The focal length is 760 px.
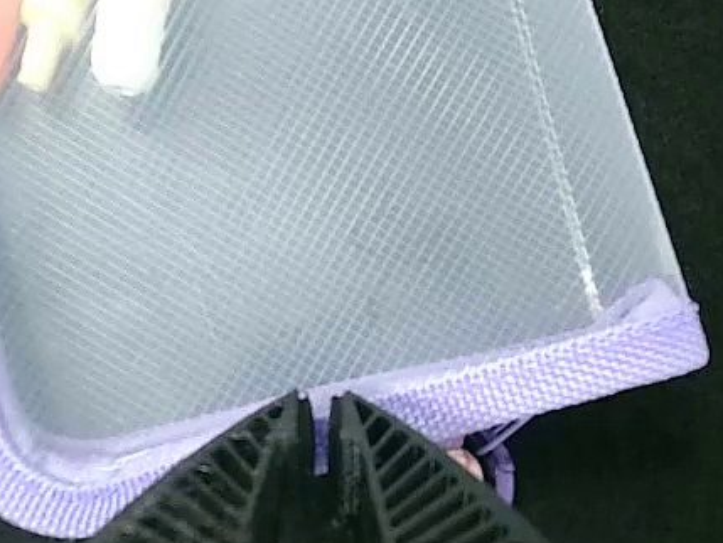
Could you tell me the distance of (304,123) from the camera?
0.158m

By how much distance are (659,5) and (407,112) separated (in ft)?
0.229

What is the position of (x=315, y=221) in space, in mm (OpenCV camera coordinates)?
(-9, -10, 156)

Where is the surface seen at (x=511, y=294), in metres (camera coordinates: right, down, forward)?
(0.031, 0.005, 0.157)

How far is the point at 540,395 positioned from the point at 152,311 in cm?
7.6

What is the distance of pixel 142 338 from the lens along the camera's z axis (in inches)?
5.88

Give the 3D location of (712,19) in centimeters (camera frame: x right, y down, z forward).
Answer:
(8.2, -5.9, 18.2)

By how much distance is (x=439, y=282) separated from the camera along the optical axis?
0.512 feet

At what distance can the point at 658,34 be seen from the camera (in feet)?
0.593

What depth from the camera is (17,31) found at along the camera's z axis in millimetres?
159

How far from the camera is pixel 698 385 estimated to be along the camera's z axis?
17.0 centimetres

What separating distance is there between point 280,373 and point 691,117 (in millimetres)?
112

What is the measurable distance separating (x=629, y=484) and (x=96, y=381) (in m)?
0.115

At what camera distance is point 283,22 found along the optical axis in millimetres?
161

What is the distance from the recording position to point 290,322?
0.153 m

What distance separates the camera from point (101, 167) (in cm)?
15.3

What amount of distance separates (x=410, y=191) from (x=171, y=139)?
0.049 m

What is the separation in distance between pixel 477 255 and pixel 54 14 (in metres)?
0.099
